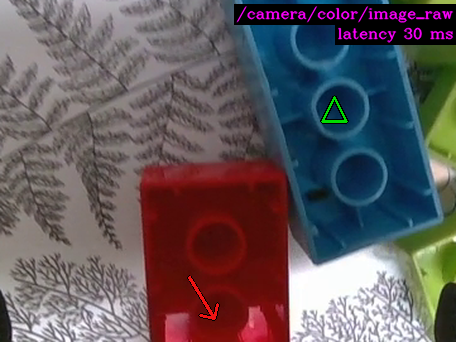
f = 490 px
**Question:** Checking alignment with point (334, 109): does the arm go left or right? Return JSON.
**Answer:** {"result": "right"}

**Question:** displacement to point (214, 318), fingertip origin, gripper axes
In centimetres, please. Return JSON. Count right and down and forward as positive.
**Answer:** {"right_cm": -0.1, "down_cm": 1.5, "forward_cm": 1.1}

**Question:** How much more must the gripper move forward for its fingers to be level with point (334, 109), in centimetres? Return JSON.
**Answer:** {"result_cm": 3.4}

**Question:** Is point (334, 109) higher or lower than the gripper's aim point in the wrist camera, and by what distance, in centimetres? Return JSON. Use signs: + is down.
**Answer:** {"down_cm": -2.6}

